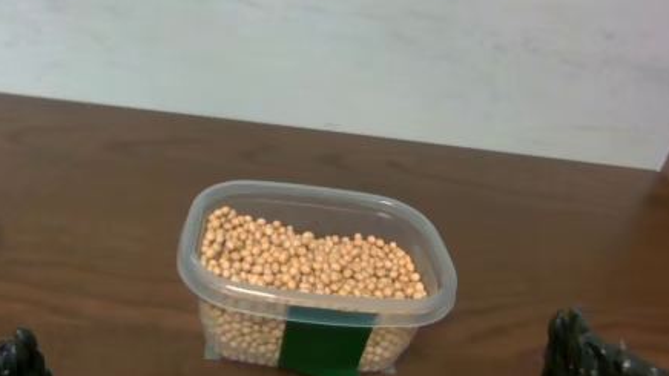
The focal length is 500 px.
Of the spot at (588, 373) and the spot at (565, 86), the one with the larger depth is the spot at (565, 86).
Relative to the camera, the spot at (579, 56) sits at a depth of 65.5 cm.
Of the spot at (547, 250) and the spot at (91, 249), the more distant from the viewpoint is the spot at (547, 250).
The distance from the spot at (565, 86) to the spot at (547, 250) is 27.8 cm.
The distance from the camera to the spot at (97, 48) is 54.5 cm.
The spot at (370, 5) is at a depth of 58.0 cm.
